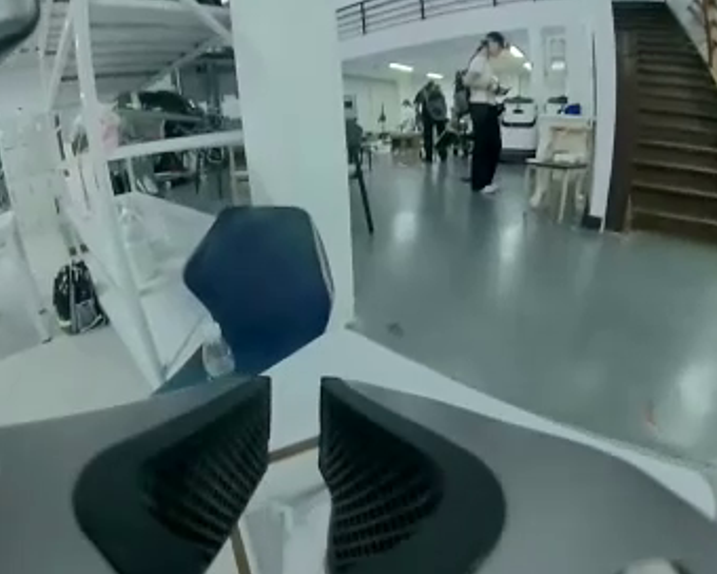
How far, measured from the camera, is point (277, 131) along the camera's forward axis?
2.570ft

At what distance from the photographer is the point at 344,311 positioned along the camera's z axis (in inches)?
45.77

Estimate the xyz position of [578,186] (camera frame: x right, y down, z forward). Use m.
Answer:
(1.699, -0.681, 2.168)

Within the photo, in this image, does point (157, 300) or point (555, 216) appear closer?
point (157, 300)

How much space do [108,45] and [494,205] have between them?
2985 millimetres

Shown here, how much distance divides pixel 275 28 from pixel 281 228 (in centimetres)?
55.2

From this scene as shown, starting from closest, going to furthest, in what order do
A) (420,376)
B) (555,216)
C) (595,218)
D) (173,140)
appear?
(420,376), (173,140), (595,218), (555,216)

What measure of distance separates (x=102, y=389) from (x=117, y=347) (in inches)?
12.80

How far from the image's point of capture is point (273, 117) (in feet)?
2.53

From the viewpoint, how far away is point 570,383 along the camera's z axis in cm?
111.3

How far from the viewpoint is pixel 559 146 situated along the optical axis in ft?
7.01

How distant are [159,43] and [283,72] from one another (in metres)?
0.69

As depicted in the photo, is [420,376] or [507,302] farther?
[507,302]

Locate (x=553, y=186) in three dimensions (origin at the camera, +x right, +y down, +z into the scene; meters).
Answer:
(1.624, -0.751, 2.395)

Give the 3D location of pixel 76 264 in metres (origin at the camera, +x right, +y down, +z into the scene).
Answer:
(-1.706, -0.065, 1.502)

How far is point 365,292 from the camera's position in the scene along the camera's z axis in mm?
1710

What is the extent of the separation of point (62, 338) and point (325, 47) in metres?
2.15

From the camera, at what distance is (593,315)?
139.6cm

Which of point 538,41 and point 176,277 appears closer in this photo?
point 176,277

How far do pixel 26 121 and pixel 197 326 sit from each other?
512.9 centimetres

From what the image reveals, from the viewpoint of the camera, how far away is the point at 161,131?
3.256ft

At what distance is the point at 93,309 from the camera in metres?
1.57

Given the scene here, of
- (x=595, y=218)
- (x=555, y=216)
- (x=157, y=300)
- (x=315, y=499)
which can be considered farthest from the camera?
(x=555, y=216)
